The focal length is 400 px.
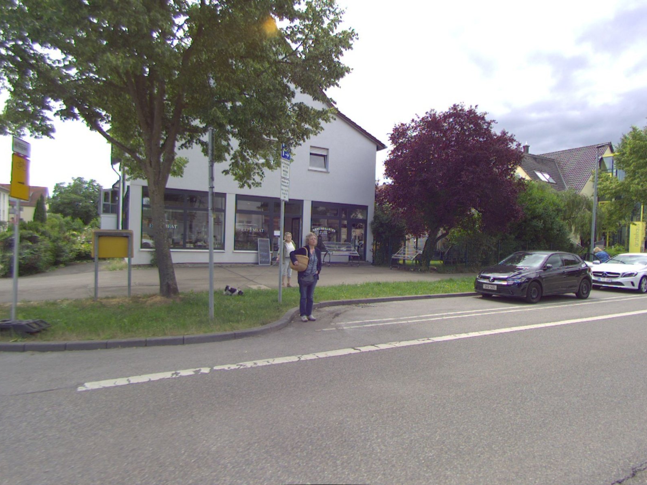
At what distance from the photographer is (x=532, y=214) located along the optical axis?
76.4ft

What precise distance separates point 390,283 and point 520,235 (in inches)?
541

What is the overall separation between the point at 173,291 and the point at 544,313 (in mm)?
8359

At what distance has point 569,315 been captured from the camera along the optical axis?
8725 mm

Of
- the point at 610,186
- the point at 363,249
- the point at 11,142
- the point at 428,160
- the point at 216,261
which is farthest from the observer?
the point at 610,186

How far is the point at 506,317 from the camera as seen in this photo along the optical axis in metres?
8.29

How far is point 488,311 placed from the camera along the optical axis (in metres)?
9.04

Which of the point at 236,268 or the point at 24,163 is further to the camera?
the point at 236,268

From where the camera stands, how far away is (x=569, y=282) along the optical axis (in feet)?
39.3

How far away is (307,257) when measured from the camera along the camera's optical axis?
26.1 ft

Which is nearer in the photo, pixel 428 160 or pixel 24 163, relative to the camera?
pixel 24 163

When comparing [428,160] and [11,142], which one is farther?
[428,160]

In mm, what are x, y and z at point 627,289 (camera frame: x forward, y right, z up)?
(14162, 10938, -1611)

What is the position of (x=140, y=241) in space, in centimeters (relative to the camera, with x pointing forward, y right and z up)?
(1668, -763, 3)

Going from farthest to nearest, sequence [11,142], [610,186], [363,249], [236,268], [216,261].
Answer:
[610,186] > [363,249] > [216,261] > [236,268] > [11,142]

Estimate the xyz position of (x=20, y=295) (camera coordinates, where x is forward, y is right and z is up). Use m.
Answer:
(8.72, -6.58, -1.11)

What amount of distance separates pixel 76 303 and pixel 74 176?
60315 millimetres

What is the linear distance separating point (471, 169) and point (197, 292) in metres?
12.9

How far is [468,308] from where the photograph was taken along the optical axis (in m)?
9.49

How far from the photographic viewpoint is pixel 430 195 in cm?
1981

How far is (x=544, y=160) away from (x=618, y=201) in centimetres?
2340

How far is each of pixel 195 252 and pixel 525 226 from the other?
1732 cm

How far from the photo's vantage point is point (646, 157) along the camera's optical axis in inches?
850
